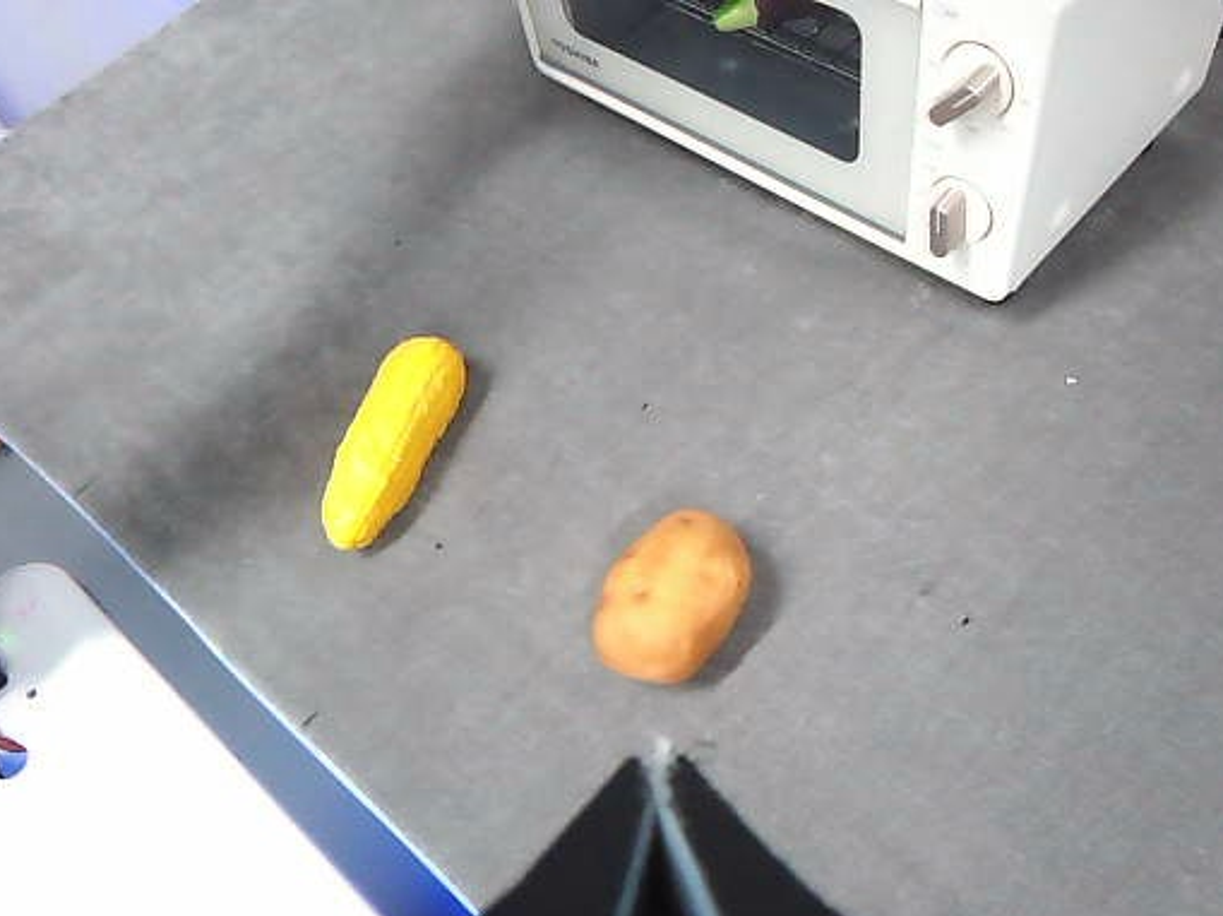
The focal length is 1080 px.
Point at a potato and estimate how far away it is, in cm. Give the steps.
Pixel: (676, 590)
Edge pixels: (632, 676), (713, 515)
Size in the image = √((713 − 632)² + (676 − 515)²) = 180 px
Physical size ≈ 8.7 cm
Depth = focal length × physical size / size in the image = 1080 × 8.7 / 180 = 52.2 cm
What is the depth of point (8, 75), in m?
1.333
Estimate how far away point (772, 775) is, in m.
0.498
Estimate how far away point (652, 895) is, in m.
0.116
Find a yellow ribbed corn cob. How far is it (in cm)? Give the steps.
Pixel: (409, 407)
Edge pixels: (336, 544), (443, 340)
Size in the image = √((443 − 336)² + (544 − 340)²) = 230 px
Physical size ≈ 12.8 cm
Depth = focal length × physical size / size in the image = 1080 × 12.8 / 230 = 60.1 cm
